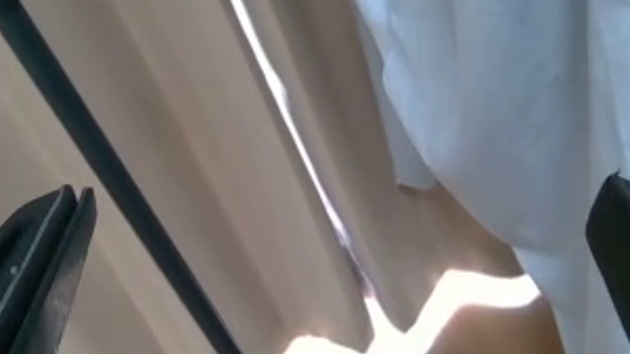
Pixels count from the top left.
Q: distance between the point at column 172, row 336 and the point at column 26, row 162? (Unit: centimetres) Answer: 33.5 centimeters.
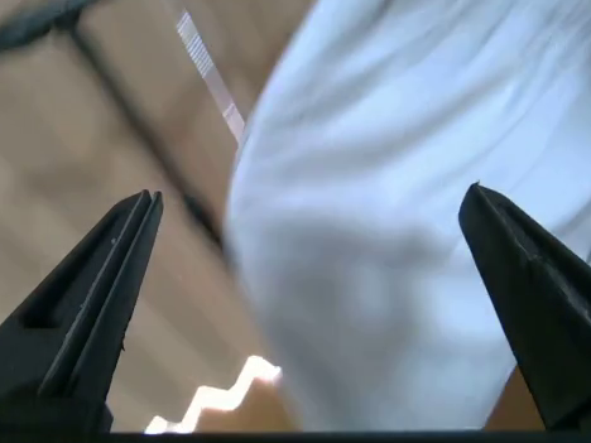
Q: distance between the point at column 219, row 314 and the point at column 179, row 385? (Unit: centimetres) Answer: 27.1 centimeters.
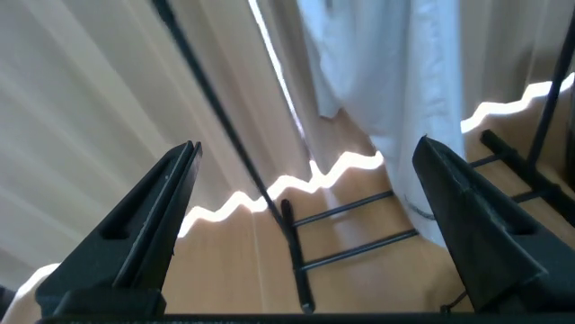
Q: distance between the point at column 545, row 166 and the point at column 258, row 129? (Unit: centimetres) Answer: 88.9 centimeters.
